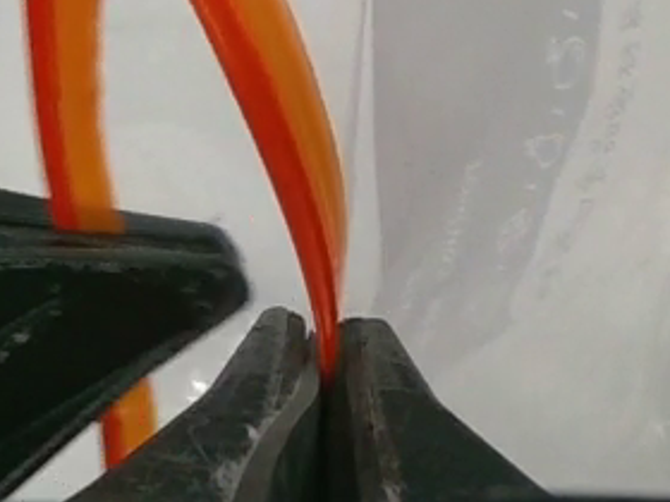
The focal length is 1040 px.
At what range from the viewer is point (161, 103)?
0.517m

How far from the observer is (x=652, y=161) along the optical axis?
0.377 m

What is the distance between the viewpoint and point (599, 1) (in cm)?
39.6

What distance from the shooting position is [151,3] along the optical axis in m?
0.533

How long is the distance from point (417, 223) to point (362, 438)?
0.327 m

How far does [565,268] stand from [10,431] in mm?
242

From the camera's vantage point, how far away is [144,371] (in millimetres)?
210

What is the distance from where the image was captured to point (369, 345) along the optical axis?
4.97 inches

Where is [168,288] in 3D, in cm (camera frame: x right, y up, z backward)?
(-3.3, -0.7, -20.5)

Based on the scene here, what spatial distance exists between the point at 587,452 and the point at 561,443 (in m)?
0.010

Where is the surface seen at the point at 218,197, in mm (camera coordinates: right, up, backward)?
(-54, 26, -486)

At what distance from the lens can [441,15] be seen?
0.434 m

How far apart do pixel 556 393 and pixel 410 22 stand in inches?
6.67

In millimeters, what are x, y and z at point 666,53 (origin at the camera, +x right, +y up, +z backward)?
(123, 73, -380)

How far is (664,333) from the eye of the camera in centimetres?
36.5

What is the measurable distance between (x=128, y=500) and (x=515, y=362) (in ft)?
1.065

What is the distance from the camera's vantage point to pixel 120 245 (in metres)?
0.201
